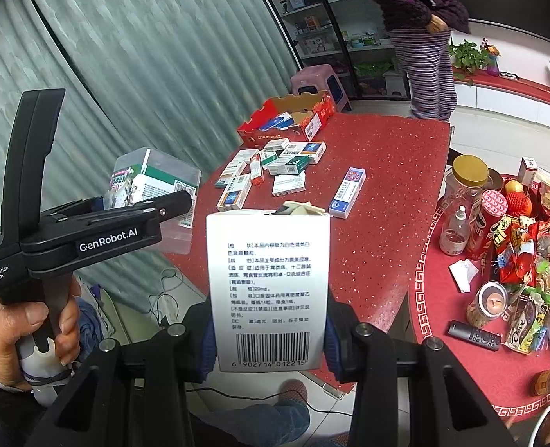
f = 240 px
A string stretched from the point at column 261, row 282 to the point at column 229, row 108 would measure 161cm.
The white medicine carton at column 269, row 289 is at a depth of 9cm.
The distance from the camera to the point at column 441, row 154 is 51cm.
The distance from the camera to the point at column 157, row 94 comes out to 107cm.
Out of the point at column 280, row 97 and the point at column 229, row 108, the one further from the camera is the point at column 280, row 97.
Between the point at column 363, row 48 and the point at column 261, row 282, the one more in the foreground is the point at column 261, row 282.
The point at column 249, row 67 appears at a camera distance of 147cm.
